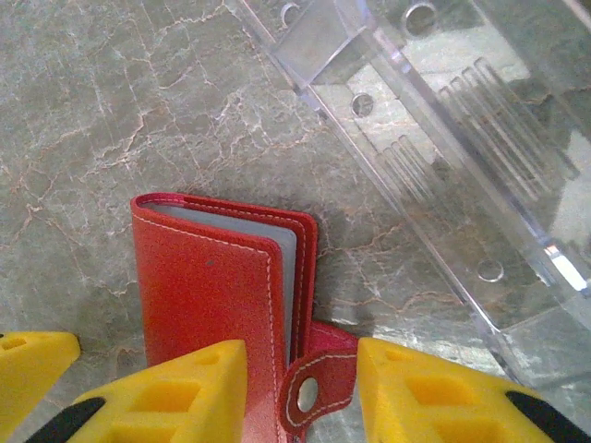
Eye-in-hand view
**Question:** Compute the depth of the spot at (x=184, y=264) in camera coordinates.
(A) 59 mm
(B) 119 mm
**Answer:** B

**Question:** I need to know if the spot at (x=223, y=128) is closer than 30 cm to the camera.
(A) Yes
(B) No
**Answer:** A

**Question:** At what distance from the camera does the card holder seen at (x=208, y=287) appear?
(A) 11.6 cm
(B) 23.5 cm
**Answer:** A

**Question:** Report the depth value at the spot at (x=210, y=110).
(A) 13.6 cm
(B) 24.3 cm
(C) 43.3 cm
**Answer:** A

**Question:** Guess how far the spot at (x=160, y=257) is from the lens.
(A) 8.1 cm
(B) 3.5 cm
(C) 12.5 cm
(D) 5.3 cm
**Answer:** C

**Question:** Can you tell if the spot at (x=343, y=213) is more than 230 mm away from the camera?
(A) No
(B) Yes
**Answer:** A

